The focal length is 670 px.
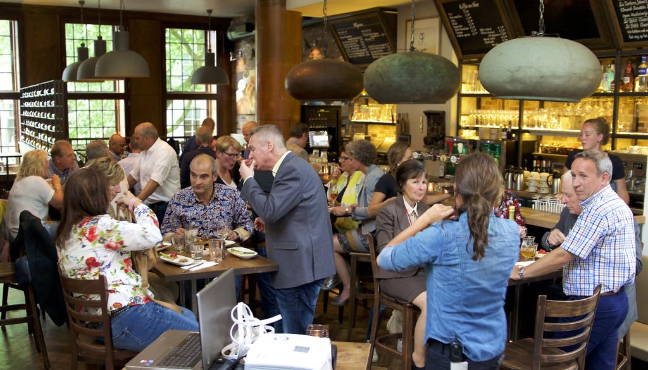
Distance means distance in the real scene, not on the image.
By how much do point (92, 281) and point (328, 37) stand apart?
8.71 metres

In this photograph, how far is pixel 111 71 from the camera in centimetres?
620

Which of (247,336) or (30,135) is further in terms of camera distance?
(30,135)

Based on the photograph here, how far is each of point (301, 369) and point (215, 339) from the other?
0.37m

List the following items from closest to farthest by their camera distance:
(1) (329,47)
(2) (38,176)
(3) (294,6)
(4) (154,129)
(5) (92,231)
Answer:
(5) (92,231) → (2) (38,176) → (4) (154,129) → (3) (294,6) → (1) (329,47)

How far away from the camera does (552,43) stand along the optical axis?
11.1 ft

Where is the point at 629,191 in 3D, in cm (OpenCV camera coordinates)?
(307, 7, 674)

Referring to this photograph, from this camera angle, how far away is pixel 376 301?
13.9ft

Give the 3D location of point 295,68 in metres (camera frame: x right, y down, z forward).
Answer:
(-0.21, -0.85, 4.93)

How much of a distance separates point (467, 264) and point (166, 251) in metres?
2.43

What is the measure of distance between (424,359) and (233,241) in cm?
173

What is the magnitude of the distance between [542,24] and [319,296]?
3.61 meters

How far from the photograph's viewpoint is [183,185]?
6809 millimetres

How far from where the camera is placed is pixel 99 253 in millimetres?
3293

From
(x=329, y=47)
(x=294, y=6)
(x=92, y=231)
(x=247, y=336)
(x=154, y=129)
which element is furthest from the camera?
(x=329, y=47)

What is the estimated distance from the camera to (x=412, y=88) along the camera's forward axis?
414 cm

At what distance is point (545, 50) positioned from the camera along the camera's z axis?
11.0 feet

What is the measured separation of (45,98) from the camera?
10.1 meters

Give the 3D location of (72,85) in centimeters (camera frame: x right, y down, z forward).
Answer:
(-489, -194, 1307)

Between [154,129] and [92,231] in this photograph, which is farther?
[154,129]

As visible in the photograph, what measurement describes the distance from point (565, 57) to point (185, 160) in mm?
4286

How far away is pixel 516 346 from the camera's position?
11.7 feet

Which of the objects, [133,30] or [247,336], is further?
[133,30]
